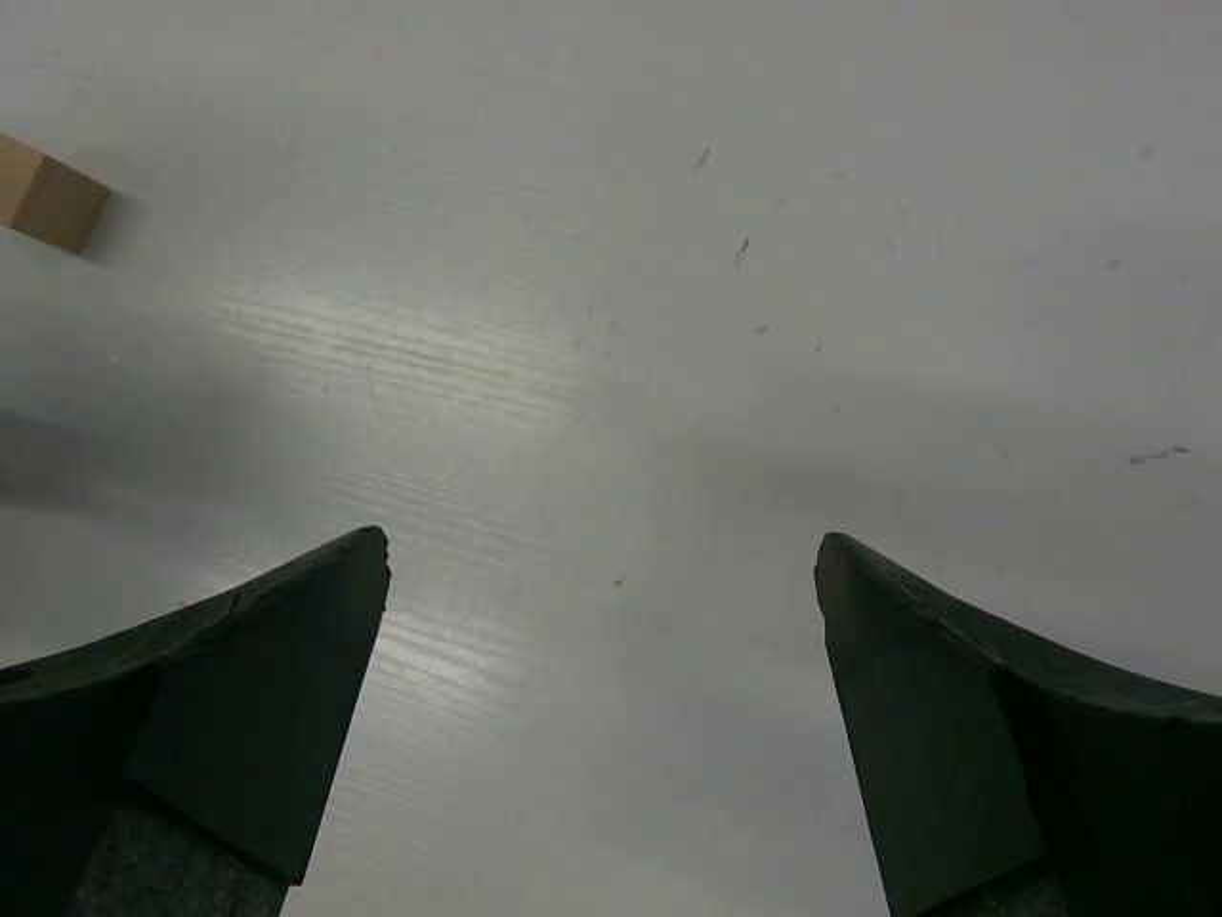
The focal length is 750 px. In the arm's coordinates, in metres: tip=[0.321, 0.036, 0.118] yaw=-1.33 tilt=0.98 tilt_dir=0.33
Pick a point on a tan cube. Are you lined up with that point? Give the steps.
Tan cube: at (52, 201)
Going straight down, the gripper lands at: (656, 540)
Error right in the picture ≈ -0.220 m
Error up in the picture ≈ 0.123 m
Picture right, in the arm's axes = (cos(yaw), sin(yaw)) = (cos(-1.33), sin(-1.33)) = (0.238, -0.971)
Picture up, in the arm's axes = (-sin(yaw), cos(yaw)) = (0.971, 0.238)
Move = error right · picture right + error up · picture up = -0.220 · (0.238, -0.971) + 0.123 · (0.971, 0.238) = (0.067, 0.243) m
Target = tip + move = (0.321, 0.036) + (0.067, 0.243) = (0.388, 0.279) m
Distance to move = √(0.067² + 0.243²) = 0.252 m
Lined up (within 0.02 m)? 0.252 ≥ 0.02, so no
